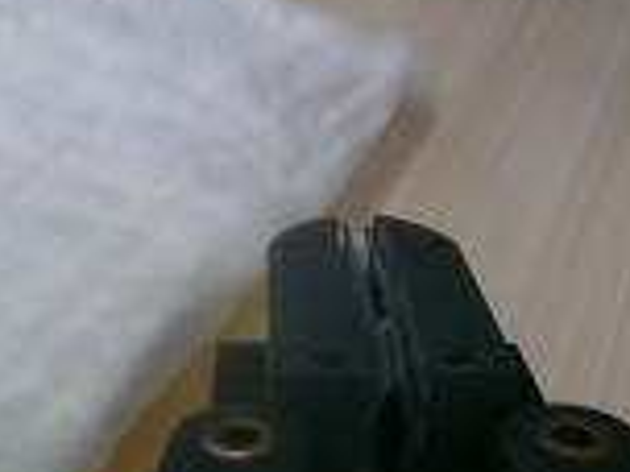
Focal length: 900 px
- Is the camera closer to the surface at column 300, row 308 than to the surface at column 598, row 312? Reply YES or NO.
= YES
- Is the camera closer to the surface at column 503, row 374 than to the surface at column 375, row 296? Reply YES or NO.
= YES
- Tell me the distance from the viewpoint to the surface at column 379, row 105. Report lengths in m. Leave out the unit.
= 0.218
- From where this photo was taken, how far away is the surface at column 404, row 200 (m)? Leave out the unit.
= 0.201
- What's the z-distance of the surface at column 366, row 163 from the camera (m)? Leave out the unit.
= 0.206
- Could you work out the distance between the surface at column 375, row 296 and the surface at column 404, row 200 (m)? Leave out the unit.
= 0.105
